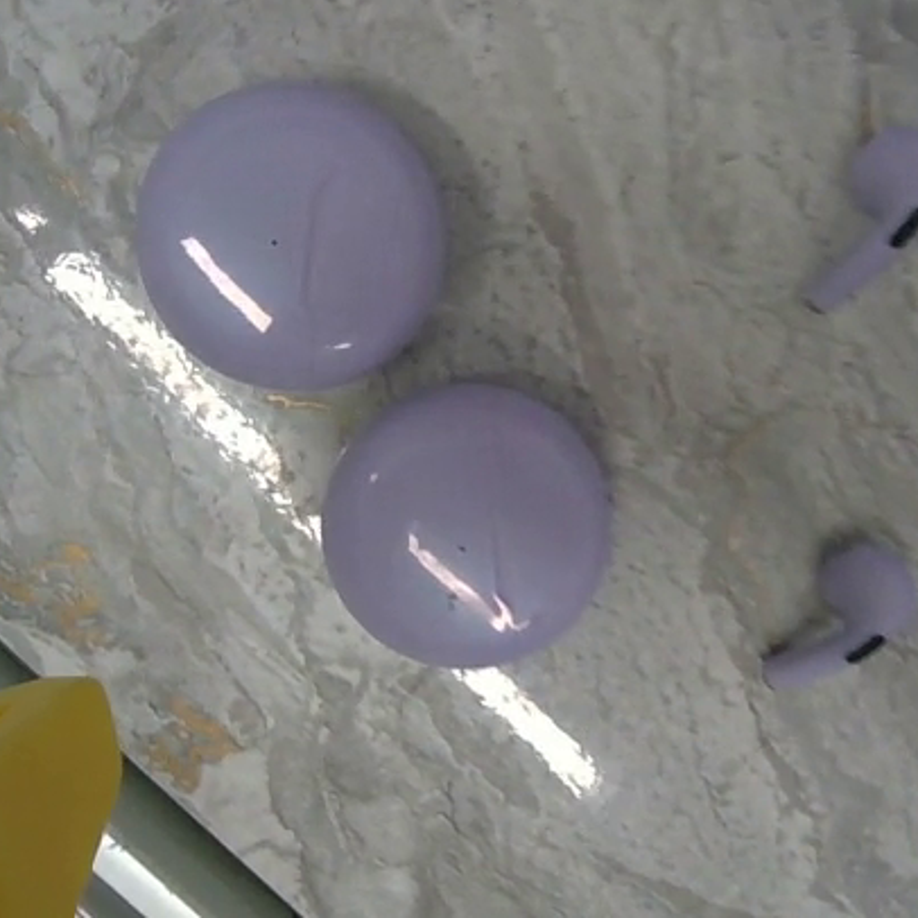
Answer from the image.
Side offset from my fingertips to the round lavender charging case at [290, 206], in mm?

35 millimetres to the left.

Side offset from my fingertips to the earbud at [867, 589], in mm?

63 millimetres to the right.

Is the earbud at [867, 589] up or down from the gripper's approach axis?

Down.

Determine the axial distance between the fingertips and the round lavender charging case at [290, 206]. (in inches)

2.5 inches.

